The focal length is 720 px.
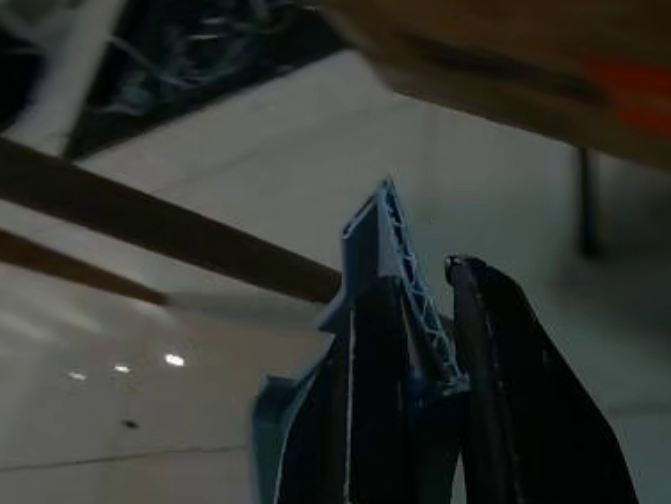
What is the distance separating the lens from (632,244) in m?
0.84

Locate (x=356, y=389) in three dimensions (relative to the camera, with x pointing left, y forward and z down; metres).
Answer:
(-0.002, 0.079, 0.015)

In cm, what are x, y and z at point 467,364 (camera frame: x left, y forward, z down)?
(-1.5, 8.4, 1.3)

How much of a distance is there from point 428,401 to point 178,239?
622 millimetres

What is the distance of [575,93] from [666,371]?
1.665 ft

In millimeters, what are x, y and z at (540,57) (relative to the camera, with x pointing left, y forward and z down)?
(-114, 388, -107)

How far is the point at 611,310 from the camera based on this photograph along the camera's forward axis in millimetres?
832

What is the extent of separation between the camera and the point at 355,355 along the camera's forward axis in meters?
0.08

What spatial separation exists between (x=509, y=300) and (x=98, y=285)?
1196 millimetres

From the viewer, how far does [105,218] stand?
0.63 metres

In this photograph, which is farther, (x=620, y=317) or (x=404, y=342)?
(x=620, y=317)

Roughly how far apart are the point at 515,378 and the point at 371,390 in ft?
0.05

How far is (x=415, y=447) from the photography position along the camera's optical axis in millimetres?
78

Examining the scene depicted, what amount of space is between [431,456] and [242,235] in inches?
26.05

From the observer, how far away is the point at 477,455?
7.6 cm

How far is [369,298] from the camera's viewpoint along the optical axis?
0.09 meters

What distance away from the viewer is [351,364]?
0.08 metres

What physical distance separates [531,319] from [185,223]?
624 millimetres

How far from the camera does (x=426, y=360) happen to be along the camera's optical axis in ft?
0.28

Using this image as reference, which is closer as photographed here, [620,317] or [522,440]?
[522,440]
